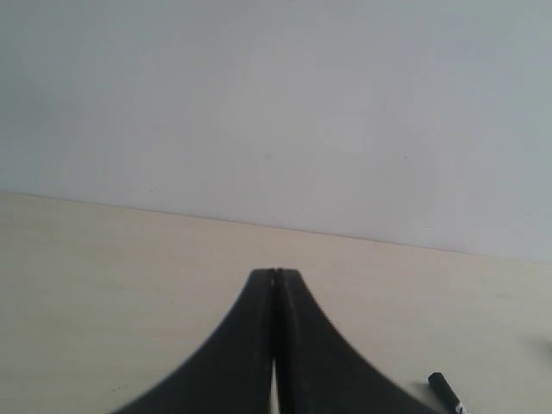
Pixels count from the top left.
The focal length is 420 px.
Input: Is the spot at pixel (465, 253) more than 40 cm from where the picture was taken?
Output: Yep.
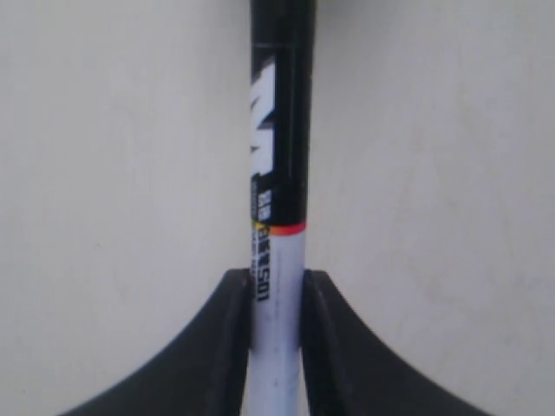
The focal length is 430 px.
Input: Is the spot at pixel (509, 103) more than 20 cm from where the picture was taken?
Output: Nope.
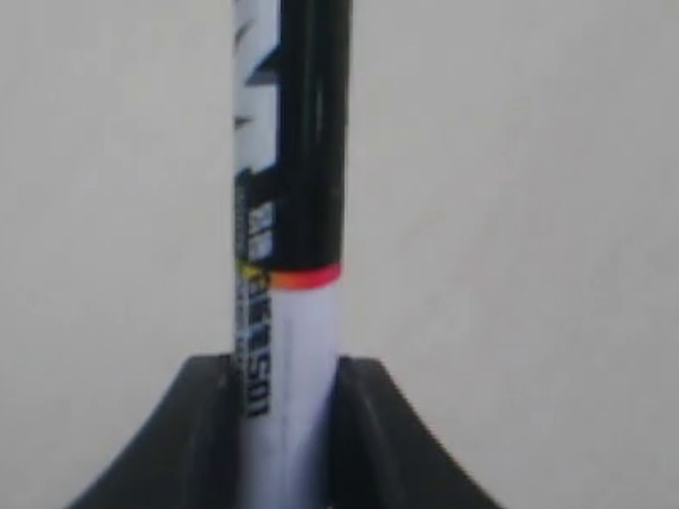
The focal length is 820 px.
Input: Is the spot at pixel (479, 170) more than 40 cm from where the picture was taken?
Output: Nope.
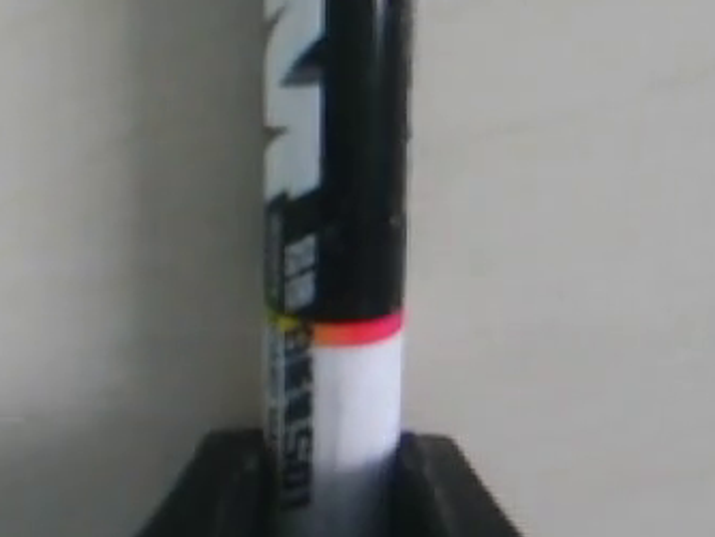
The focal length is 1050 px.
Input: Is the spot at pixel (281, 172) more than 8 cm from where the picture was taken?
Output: Yep.
